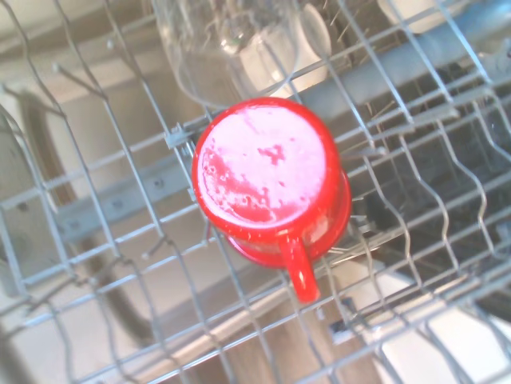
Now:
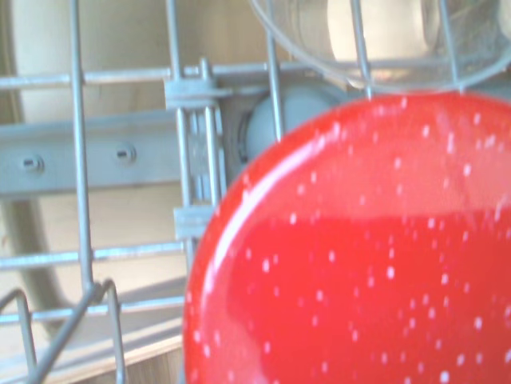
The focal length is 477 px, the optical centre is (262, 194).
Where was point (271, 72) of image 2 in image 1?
[208, 117]
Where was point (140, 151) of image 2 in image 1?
[164, 180]
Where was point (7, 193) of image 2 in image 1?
[108, 223]
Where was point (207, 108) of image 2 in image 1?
[186, 142]
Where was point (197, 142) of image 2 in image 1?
[187, 159]
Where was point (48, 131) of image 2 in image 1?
[118, 186]
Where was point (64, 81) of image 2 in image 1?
[121, 155]
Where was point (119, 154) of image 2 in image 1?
[155, 184]
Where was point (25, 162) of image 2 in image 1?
[112, 205]
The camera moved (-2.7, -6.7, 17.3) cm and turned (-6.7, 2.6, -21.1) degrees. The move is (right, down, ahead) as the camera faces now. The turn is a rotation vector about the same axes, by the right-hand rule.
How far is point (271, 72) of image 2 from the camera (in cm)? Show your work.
Match in image 1: (208, 117)
Lens distortion: small
Corrected for the turn = (208, 117) rotated by (6.7, -2.6, 21.1) degrees = (227, 40)
Disparity in x = 227 − 271 = -44 px
Pixels from centre = 227 − 262 = -35 px
Depth = (focal length × move right − pixels from centre × move ahead) ÷ disparity = (477 × (-2.7) − (-35) × 17.3) ÷ (-44) = (-1287.9 − (-605.5)) ÷ (-44) = -682.4 ÷ (-44) = 15.5 cm
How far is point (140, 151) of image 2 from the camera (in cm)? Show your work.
Match in image 1: (164, 180)
Lens distortion: small
Corrected for the turn = (164, 180) rotated by (6.7, -2.6, 21.1) degrees = (162, 85)
Disparity in y = 85 − 151 = -66 px
Pixels from centre = 85 − 194 = -109 px
Depth = (focal length × move down − pixels from centre × move ahead) ÷ disparity = (477 × (-6.7) − (-109) × 17.3) ÷ (-66) = (-3195.9 − (-1885.7)) ÷ (-66) = -1310.2 ÷ (-66) = 19.9 cm
